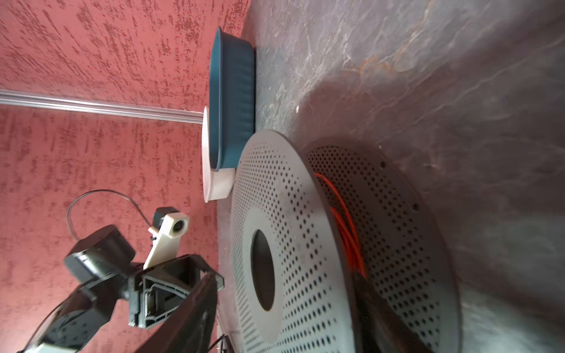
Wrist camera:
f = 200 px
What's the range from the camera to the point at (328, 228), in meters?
Its depth is about 0.079 m.
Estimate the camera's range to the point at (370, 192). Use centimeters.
Maybe 13.8 cm.
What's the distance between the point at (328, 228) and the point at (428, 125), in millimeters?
My estimate is 80 mm.
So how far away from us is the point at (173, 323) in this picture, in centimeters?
6.5 cm from the camera.
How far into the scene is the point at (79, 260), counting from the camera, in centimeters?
About 29.9 cm.
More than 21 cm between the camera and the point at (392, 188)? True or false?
False
